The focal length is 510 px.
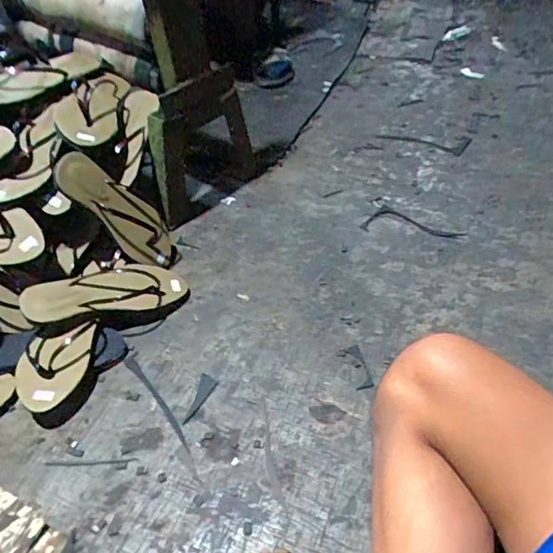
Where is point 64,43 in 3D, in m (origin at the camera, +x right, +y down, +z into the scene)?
(-0.447, -0.493, 1.078)

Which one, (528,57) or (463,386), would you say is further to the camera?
(528,57)

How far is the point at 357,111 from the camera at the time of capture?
4.151ft

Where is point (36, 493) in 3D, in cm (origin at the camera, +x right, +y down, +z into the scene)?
(-29.2, 26.4, 61.1)

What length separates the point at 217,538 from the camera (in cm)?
55.7

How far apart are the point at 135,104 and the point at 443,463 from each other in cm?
78.9

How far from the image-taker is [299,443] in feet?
2.07

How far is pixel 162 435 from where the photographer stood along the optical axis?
0.66 m

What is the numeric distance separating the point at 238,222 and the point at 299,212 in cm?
12.4

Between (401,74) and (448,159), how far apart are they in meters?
0.44

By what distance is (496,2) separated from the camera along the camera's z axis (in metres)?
1.49

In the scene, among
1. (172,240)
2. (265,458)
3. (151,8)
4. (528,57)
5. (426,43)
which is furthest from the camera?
(426,43)

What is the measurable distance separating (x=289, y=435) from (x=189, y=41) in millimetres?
673

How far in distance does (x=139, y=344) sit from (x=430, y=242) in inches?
20.44

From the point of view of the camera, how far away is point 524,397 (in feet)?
1.36

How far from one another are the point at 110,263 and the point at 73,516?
1.366 ft

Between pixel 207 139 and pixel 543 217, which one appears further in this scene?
pixel 207 139

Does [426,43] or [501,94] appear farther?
[426,43]

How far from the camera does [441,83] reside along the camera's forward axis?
1.27 meters

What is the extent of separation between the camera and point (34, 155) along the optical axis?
82.0 cm

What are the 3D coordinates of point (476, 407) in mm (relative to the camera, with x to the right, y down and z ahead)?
(164, 108, 414)

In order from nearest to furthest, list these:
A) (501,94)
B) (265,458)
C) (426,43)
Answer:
(265,458) < (501,94) < (426,43)

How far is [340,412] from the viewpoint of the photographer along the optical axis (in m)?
0.66
